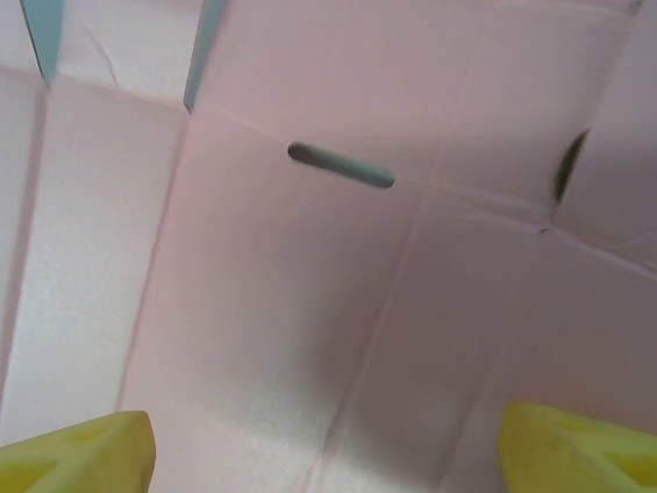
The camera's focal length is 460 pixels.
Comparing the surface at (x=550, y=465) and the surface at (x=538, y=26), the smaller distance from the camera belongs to the surface at (x=550, y=465).
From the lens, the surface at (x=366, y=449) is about 10 cm away.
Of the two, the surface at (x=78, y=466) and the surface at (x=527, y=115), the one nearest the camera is the surface at (x=78, y=466).
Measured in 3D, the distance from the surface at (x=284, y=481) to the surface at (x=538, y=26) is 12 cm.
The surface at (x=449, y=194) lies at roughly 11 cm from the camera.
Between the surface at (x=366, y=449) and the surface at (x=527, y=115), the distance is 8 cm.
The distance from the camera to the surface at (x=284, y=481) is 11 cm.
